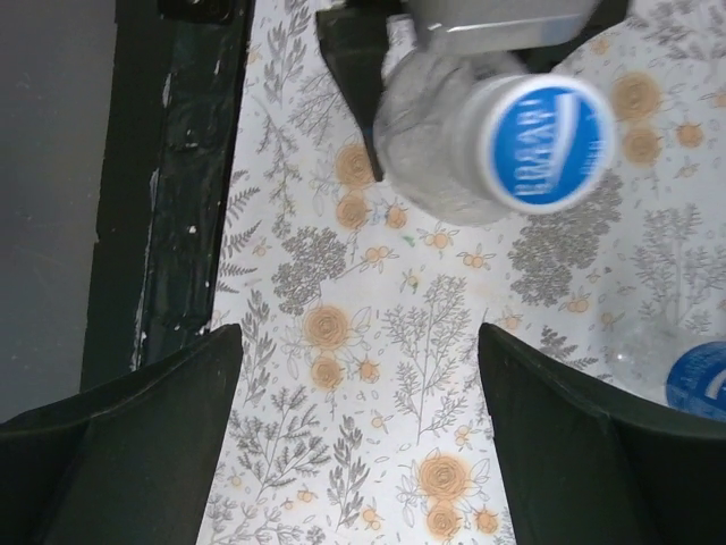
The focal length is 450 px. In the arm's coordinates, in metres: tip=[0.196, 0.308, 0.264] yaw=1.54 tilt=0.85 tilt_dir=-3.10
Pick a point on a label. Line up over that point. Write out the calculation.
Label: at (548, 148)
Where the gripper would land: (387, 293)
Offset right in the picture ≈ 0.045 m
Offset up in the picture ≈ 0.047 m
Picture right, in the arm's axes = (cos(yaw), sin(yaw)) = (cos(1.54), sin(1.54)) = (0.031, 1.000)
Picture up, in the arm's axes = (-sin(yaw), cos(yaw)) = (-1.000, 0.031)
Move = offset right * picture right + offset up * picture up = 0.045 * (0.031, 1.000) + 0.047 * (-1.000, 0.031) = (-0.046, 0.046) m
Goal = tip + move = (0.196, 0.308) + (-0.046, 0.046) = (0.150, 0.354) m
Distance to move = sqrt((-0.046)^2 + 0.046^2) = 0.065 m
Already lined up (within 0.02 m)? 0.065 >= 0.02, so no
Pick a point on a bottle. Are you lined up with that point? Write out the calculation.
Bottle: at (480, 139)
Where the gripper would land: (387, 293)
Offset right in the picture ≈ 0.030 m
Offset up in the picture ≈ 0.050 m
Picture right, in the arm's axes = (cos(yaw), sin(yaw)) = (cos(1.54), sin(1.54)) = (0.031, 1.000)
Picture up, in the arm's axes = (-sin(yaw), cos(yaw)) = (-1.000, 0.031)
Move = offset right * picture right + offset up * picture up = 0.030 * (0.031, 1.000) + 0.050 * (-1.000, 0.031) = (-0.049, 0.032) m
Goal = tip + move = (0.196, 0.308) + (-0.049, 0.032) = (0.147, 0.340) m
Distance to move = sqrt((-0.049)^2 + 0.032^2) = 0.059 m
Lined up (within 0.02 m)? 0.059 >= 0.02, so no
